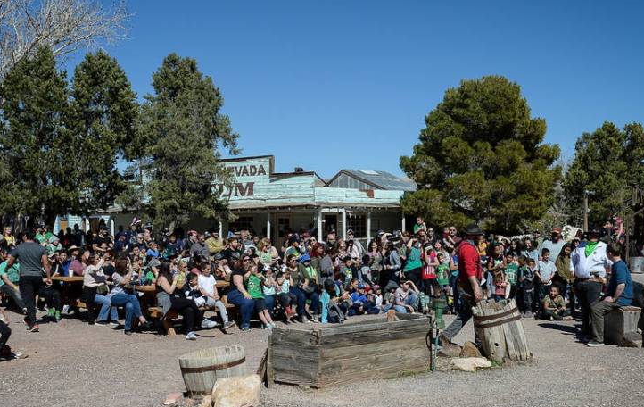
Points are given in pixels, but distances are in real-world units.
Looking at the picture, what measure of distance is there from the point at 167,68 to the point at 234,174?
23.8 feet

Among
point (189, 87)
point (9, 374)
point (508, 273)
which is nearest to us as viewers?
point (9, 374)

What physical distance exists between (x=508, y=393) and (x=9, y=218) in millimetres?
20995

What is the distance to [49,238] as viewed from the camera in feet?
57.9

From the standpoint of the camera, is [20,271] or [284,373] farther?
[20,271]

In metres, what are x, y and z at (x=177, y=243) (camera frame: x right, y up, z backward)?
(-3.81, -1.04, -18.09)

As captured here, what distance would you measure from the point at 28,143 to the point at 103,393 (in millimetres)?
15409

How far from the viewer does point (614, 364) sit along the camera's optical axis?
8809mm

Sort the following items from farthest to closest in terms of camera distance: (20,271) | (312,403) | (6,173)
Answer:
(6,173) → (20,271) → (312,403)

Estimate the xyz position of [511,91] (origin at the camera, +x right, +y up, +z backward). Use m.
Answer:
(8.40, 4.98, -31.56)

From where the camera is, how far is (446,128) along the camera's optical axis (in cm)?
3194

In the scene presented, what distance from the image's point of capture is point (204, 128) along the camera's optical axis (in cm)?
3099

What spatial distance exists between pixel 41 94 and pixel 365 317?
1326 cm

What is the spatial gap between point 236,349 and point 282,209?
73.1ft

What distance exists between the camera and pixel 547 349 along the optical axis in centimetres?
1003

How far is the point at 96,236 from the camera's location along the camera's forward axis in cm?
1939

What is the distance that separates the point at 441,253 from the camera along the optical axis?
1509cm

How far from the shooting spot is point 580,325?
12.6m

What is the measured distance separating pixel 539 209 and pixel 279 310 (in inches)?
809

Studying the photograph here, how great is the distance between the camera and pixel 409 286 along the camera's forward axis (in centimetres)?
1382

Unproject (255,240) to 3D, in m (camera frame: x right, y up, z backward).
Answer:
(-2.15, -1.20, -22.36)

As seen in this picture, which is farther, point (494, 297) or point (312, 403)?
point (494, 297)

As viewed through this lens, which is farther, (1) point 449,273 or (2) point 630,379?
(1) point 449,273
